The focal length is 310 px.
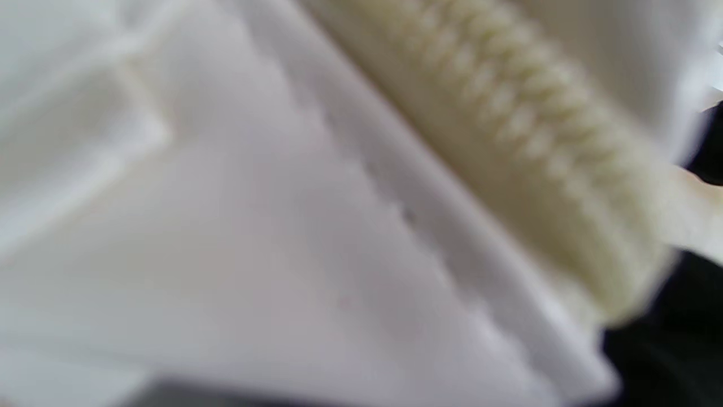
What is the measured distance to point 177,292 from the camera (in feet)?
0.158

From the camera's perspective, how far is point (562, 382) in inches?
2.39

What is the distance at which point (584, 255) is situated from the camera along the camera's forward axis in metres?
0.064

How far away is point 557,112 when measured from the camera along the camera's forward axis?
63 mm

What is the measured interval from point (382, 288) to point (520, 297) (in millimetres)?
28

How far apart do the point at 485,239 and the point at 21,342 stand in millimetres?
77

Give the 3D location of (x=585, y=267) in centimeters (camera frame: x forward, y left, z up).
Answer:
(6.4, -4.7, -1.3)

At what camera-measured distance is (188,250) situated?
0.163 feet

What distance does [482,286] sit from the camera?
0.059 meters

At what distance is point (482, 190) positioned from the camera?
0.216 ft

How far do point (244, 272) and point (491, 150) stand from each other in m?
0.052

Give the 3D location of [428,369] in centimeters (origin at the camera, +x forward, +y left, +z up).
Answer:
(5.4, -1.2, -2.9)

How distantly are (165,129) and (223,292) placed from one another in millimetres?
29

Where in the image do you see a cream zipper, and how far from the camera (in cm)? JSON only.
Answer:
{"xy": [508, 129], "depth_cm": 6.2}

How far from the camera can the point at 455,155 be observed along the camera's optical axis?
0.065 meters
